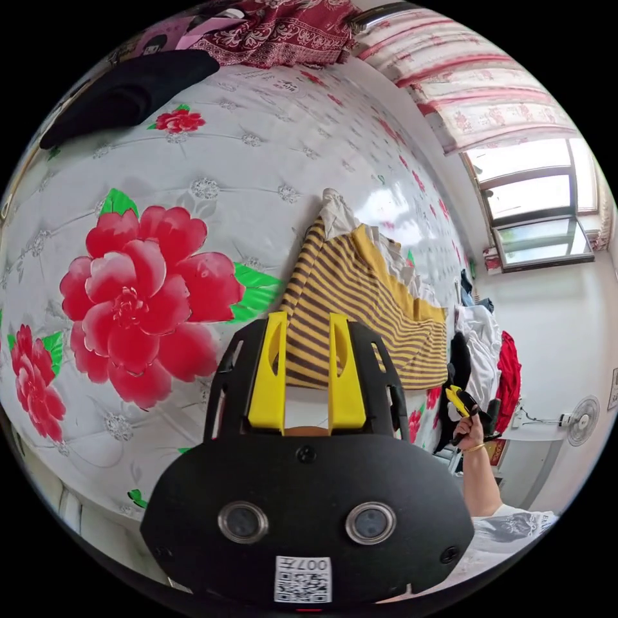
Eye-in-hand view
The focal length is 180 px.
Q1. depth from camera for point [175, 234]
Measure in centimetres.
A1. 13.2cm.

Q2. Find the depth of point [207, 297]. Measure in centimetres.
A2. 14.9cm.

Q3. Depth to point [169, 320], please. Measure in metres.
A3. 0.128m.

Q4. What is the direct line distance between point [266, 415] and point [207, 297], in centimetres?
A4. 12.9cm.

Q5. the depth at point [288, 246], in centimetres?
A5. 20.5cm.

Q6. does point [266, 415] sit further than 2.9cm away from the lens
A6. Yes.

